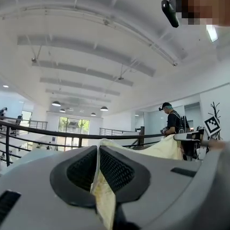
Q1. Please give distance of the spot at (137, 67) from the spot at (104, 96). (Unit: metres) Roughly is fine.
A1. Looks like 3.82 metres.

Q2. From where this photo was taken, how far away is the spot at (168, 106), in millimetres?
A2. It's roughly 1824 millimetres from the lens.

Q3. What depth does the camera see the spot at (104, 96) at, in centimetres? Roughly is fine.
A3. Maybe 653 centimetres.

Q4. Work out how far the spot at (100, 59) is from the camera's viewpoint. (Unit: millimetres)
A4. I'd estimate 2904 millimetres.

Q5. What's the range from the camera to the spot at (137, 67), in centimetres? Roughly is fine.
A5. Approximately 327 centimetres.

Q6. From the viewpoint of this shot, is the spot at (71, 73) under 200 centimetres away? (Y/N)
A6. N

